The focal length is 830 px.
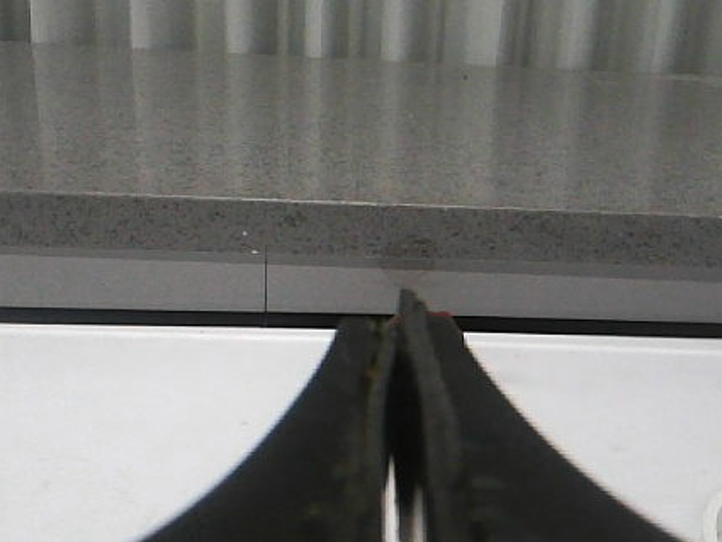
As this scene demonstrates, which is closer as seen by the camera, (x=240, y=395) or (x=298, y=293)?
(x=240, y=395)

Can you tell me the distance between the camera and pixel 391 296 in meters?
0.602

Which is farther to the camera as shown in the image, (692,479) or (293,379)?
(293,379)

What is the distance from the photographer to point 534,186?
0.615 m

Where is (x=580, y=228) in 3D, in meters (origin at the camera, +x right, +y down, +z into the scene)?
(0.152, -0.029, 0.577)

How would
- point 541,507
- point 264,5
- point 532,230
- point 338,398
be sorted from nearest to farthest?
1. point 541,507
2. point 338,398
3. point 532,230
4. point 264,5

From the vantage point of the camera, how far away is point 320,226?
574 millimetres

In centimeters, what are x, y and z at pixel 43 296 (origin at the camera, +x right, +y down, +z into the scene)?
(-21.7, 1.6, 59.1)

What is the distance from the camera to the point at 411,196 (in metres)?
0.582

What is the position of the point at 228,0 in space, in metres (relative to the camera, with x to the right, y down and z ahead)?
(-0.164, -0.334, 1.016)

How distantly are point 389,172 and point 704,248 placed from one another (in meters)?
0.232

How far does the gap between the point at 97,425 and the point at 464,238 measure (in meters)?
0.261

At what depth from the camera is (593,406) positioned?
52.7 centimetres

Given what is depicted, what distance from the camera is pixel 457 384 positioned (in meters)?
0.093

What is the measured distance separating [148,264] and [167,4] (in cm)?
57.9

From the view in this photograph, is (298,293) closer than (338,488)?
No

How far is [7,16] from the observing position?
107.6 centimetres

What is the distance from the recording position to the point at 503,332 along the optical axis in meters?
0.614

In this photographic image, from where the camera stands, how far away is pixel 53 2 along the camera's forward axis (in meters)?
1.049

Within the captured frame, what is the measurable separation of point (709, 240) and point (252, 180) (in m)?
0.326

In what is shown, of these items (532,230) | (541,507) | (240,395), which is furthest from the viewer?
(532,230)

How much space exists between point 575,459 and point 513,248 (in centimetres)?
16.0

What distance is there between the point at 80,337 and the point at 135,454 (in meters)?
0.139
